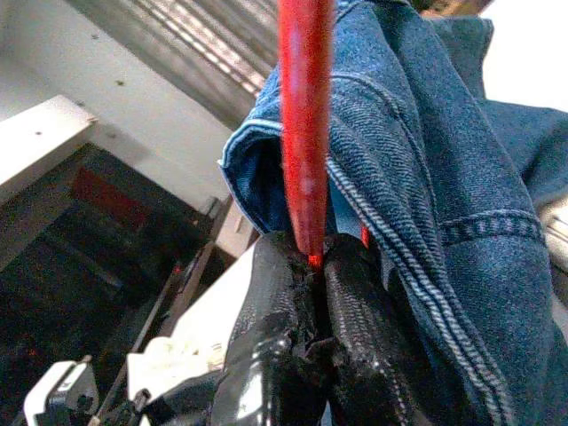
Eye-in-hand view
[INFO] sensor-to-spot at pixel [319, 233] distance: 7.1 cm.
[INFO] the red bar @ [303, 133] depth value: 5.8 cm.
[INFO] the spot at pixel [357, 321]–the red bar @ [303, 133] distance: 3.3 cm.
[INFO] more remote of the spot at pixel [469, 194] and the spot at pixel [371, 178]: The spot at pixel [469, 194].
